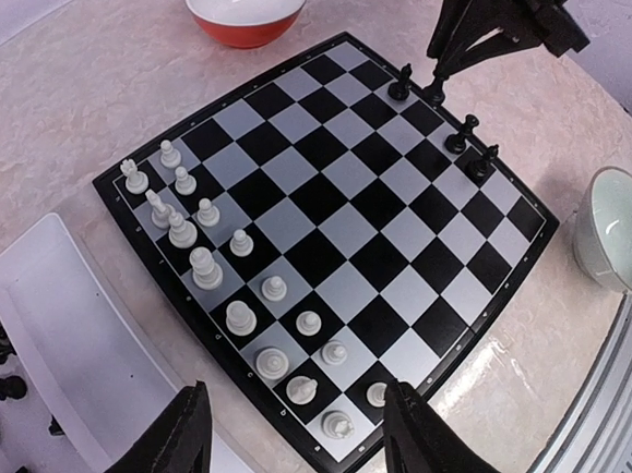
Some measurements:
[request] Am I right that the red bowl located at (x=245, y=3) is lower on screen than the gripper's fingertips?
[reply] no
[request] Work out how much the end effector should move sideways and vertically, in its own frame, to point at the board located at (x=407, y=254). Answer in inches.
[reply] 3 to the right / 2 down
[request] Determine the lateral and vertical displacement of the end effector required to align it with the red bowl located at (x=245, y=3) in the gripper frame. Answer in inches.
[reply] 2 to the left / 5 up
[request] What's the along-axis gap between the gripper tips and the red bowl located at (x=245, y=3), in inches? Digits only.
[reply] 14
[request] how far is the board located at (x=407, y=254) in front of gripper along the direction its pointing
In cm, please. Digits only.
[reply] 16
